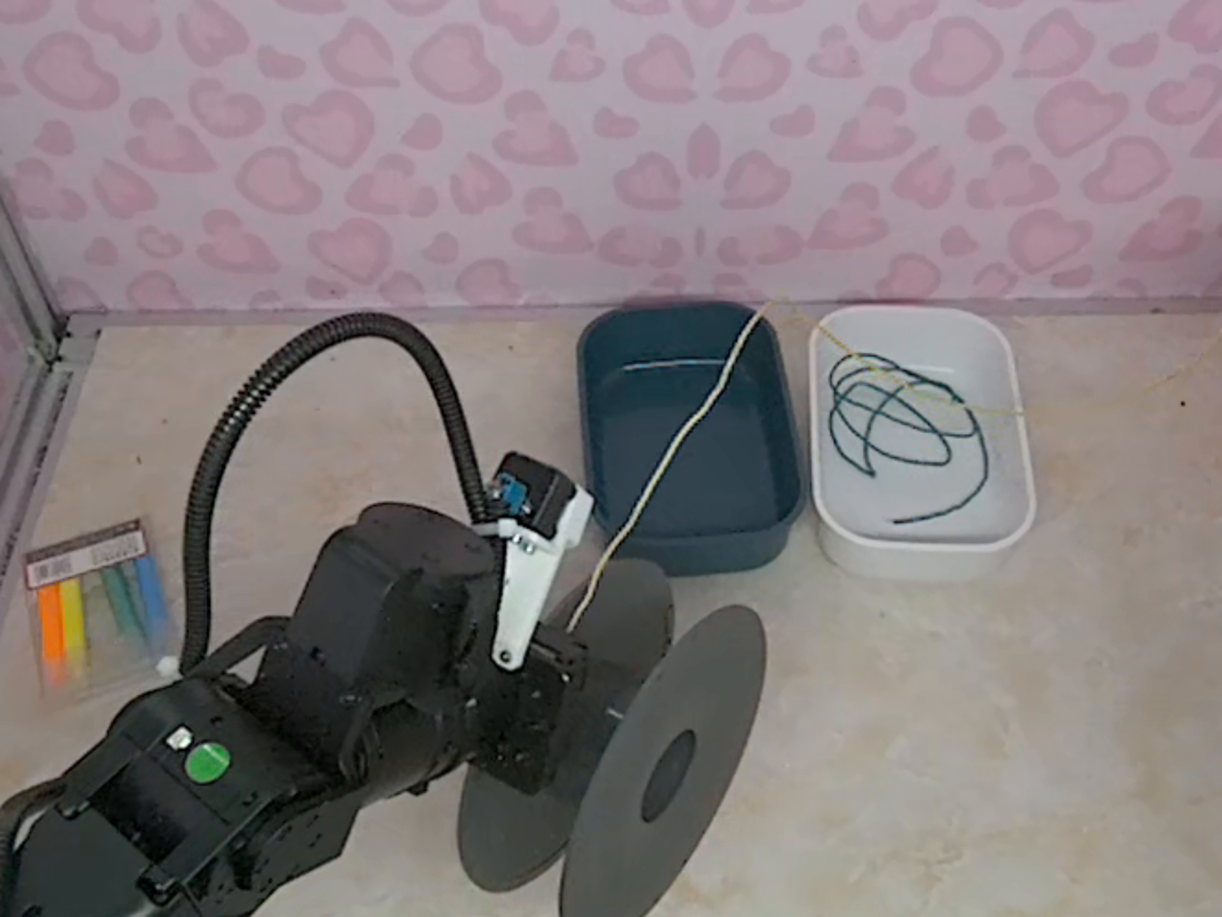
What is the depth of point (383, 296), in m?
1.259
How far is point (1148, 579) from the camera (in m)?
1.061
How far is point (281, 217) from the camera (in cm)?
118.3
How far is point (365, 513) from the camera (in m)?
0.548
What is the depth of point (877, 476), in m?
1.114
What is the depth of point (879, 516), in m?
1.082
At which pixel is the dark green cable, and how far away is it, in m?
(977, 420), 1.150 m
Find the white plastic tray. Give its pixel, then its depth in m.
(921, 452), 1.120 m
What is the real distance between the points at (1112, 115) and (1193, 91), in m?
0.063
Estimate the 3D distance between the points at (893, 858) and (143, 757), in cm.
56.8
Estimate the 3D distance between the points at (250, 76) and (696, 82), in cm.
34.9
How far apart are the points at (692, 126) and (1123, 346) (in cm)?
43.7
